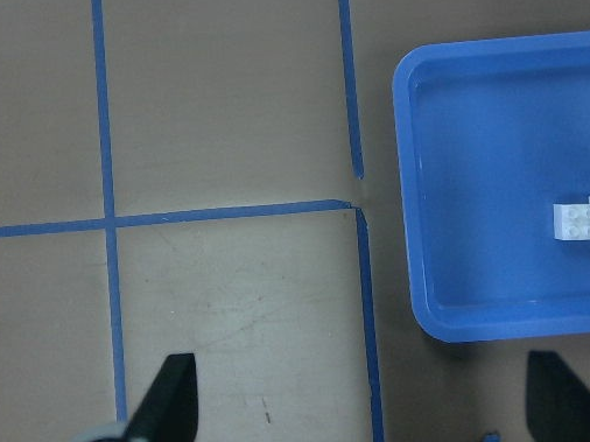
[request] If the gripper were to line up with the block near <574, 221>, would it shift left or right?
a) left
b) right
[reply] b
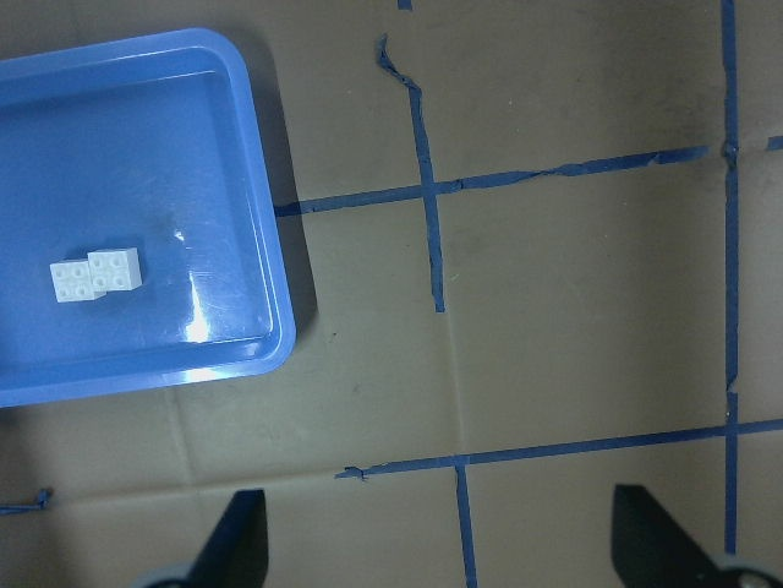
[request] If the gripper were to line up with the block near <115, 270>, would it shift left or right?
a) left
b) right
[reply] a
